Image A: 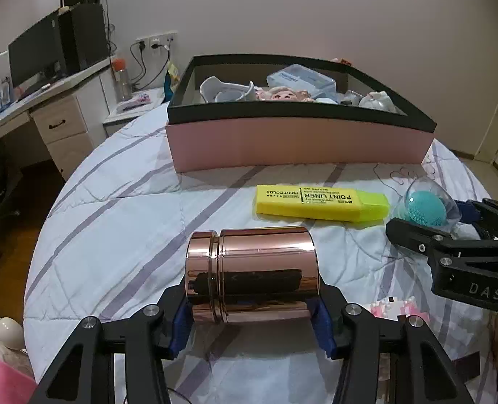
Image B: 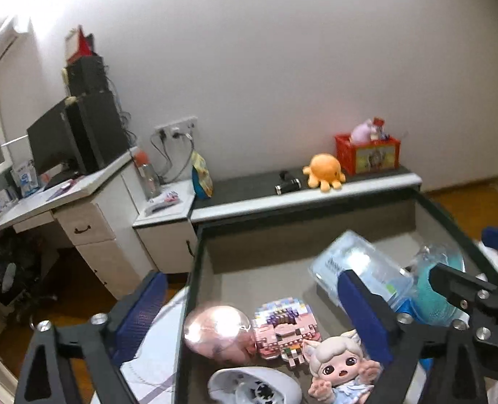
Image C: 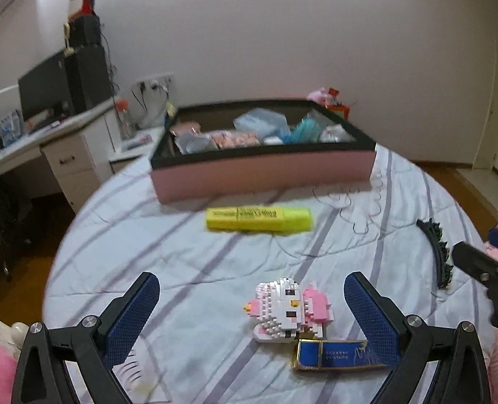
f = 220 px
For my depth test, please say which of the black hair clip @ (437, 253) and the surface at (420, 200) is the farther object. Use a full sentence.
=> Measured from the camera, the farther of the black hair clip @ (437, 253) and the surface at (420, 200) is the surface at (420, 200).
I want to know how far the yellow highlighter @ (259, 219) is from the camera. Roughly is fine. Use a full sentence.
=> The picture puts the yellow highlighter @ (259, 219) at a depth of 8 inches.
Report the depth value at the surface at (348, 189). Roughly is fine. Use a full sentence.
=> In this image, the depth of the surface at (348, 189) is roughly 10 inches.
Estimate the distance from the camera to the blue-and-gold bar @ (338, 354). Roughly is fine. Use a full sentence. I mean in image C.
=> As far as I can tell, the blue-and-gold bar @ (338, 354) is 4 inches from the camera.
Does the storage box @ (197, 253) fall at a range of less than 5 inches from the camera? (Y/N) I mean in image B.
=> N
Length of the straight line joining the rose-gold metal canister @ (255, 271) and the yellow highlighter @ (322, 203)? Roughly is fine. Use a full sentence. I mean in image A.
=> Between the rose-gold metal canister @ (255, 271) and the yellow highlighter @ (322, 203), the distance is 3 inches.
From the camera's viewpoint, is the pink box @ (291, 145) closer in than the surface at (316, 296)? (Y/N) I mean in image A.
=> N
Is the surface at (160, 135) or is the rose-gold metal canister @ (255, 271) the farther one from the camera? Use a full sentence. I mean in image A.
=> Of the surface at (160, 135) and the rose-gold metal canister @ (255, 271), the one with the larger depth is the surface at (160, 135).
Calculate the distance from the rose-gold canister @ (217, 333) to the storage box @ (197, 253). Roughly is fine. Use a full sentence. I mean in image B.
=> The rose-gold canister @ (217, 333) and the storage box @ (197, 253) sit about 4 inches from each other.
